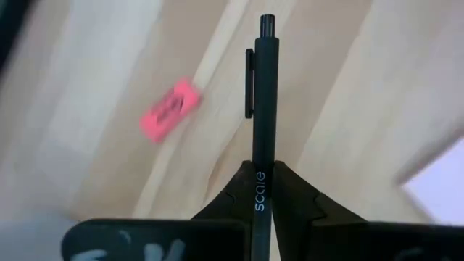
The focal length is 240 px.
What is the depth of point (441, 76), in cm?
15.8
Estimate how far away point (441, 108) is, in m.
0.158
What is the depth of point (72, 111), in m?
0.184
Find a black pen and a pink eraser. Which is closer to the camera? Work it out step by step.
Black pen: at (262, 59), depth ~ 9.5 cm
Pink eraser: at (160, 119), depth ~ 17.2 cm
Compare the depths: 9.5 < 17.2
Closer to the camera: black pen
